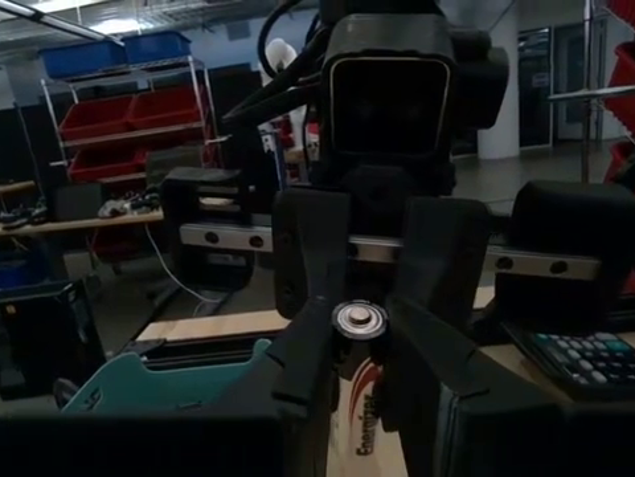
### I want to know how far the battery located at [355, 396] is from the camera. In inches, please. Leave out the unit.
4.1

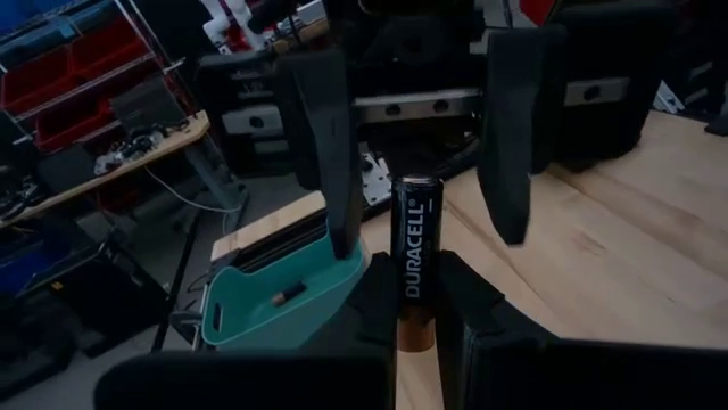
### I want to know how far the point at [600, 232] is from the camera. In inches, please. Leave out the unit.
16.0

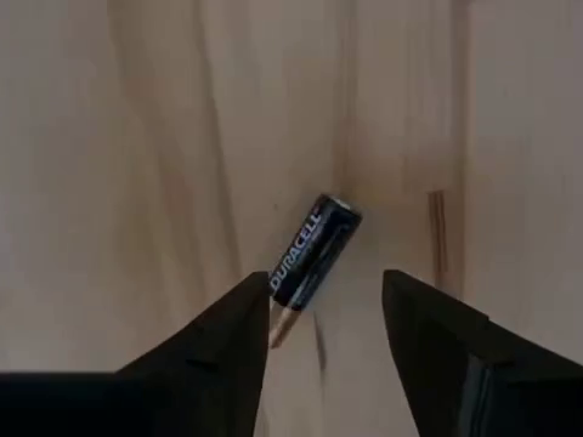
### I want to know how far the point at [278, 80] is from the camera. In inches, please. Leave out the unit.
4.3

